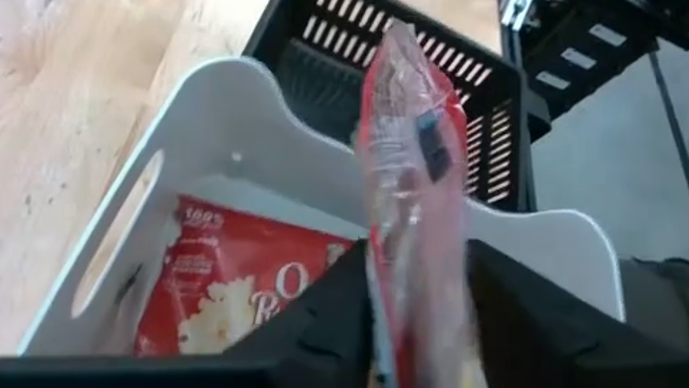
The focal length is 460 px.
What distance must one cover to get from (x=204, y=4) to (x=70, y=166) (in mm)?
126

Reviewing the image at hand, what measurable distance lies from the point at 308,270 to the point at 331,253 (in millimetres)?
15

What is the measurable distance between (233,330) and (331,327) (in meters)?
0.134

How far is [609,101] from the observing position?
1.860 meters

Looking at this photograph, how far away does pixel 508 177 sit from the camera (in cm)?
24.8

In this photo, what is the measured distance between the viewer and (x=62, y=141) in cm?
21.6

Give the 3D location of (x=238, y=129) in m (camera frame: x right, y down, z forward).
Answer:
(-0.044, -0.027, 0.195)

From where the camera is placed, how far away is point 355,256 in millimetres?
96

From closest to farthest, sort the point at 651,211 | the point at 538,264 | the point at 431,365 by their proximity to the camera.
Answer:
the point at 431,365
the point at 538,264
the point at 651,211

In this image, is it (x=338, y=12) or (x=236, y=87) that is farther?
(x=338, y=12)

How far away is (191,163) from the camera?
0.200 meters

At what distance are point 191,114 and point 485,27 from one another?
293mm

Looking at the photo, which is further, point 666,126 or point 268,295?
point 666,126

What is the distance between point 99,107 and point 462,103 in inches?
8.29

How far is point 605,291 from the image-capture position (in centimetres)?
19.9

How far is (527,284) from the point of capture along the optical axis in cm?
7.9

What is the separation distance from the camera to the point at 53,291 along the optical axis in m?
0.117

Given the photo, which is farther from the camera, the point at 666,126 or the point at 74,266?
the point at 666,126

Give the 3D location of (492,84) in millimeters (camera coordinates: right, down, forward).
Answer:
(94, -69, 284)

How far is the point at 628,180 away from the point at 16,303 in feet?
6.273

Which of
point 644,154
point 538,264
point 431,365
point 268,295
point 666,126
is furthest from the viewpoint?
point 666,126

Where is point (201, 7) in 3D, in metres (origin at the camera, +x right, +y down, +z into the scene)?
(-0.085, -0.111, 0.276)

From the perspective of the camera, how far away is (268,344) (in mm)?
62
